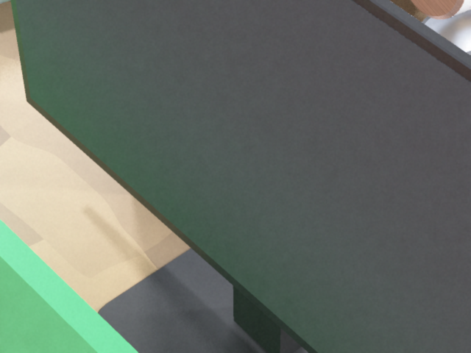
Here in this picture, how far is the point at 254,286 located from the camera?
1.06 m

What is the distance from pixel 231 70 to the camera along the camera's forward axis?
92.8 cm

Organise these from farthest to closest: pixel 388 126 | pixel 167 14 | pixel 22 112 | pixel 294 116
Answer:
pixel 22 112 > pixel 167 14 > pixel 294 116 > pixel 388 126

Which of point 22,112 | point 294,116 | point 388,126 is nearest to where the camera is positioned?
point 388,126

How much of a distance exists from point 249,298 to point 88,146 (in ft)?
0.65

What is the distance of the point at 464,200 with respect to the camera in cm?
79.7

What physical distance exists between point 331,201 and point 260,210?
0.09 metres

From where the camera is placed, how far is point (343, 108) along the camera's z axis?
0.85 metres

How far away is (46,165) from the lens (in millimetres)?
1280

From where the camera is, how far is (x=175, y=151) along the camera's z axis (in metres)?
1.05

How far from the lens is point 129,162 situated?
1126 mm

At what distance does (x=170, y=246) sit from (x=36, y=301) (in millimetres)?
237

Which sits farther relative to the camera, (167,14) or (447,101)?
(167,14)

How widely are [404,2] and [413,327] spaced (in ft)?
1.80

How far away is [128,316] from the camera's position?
115.1 centimetres

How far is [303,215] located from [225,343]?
217 millimetres

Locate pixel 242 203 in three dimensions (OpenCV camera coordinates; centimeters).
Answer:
(0.5, 1.9, 100.9)

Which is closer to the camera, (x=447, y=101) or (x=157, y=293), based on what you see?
(x=447, y=101)

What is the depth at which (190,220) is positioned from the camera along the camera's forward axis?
1.09m

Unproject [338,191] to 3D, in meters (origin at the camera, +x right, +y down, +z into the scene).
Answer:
(0.064, 0.009, 0.899)

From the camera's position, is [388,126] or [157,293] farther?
[157,293]

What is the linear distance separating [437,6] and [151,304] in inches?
13.81

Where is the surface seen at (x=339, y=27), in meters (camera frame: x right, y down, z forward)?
(0.059, -0.084, 0.807)
